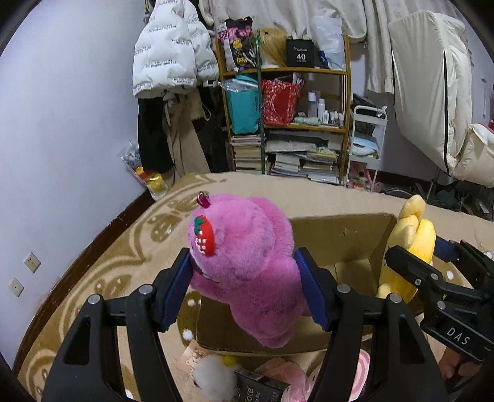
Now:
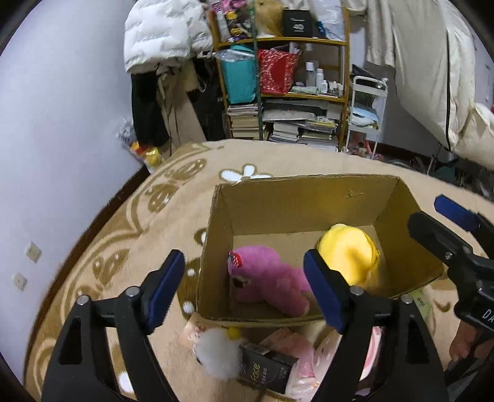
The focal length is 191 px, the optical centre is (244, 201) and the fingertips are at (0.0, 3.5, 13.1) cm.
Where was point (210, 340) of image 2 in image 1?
[207, 365]
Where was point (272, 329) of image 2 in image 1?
[267, 358]
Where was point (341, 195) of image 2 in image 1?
[336, 233]
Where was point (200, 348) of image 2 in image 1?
[197, 372]
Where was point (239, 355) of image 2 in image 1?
[234, 380]
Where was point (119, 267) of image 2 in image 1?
[121, 292]
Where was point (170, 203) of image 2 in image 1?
[173, 234]
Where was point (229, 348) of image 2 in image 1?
[225, 373]
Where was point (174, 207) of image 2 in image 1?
[176, 239]
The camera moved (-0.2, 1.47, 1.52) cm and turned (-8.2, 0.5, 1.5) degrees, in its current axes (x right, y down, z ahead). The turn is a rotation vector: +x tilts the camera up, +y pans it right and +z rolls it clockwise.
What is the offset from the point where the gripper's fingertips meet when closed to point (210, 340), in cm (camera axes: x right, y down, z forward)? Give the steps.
In image 1: (207, 365)
Lens distortion: too large to triangulate
Estimated depth ≈ 15.7 cm
Right of the camera ≈ -3.4 cm
Down from the camera ≈ 14.3 cm
From the fingertips = (right, down, depth) - fingertips = (-3.4, 14.3, 15.7) - (0.0, 3.5, 13.1) = (-3.4, 10.8, 2.6) cm
Would the fingertips close on that exact spot? no
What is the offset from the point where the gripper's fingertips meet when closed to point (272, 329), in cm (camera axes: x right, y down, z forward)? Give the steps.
In image 1: (267, 358)
Lens distortion: too large to triangulate
Estimated depth ≈ 18.9 cm
Right of the camera ≈ 3.4 cm
Down from the camera ≈ 15.2 cm
From the fingertips = (right, down, depth) - fingertips = (3.4, 15.2, 18.9) - (0.0, 3.5, 13.1) = (3.4, 11.7, 5.8) cm
Would the fingertips close on that exact spot? no
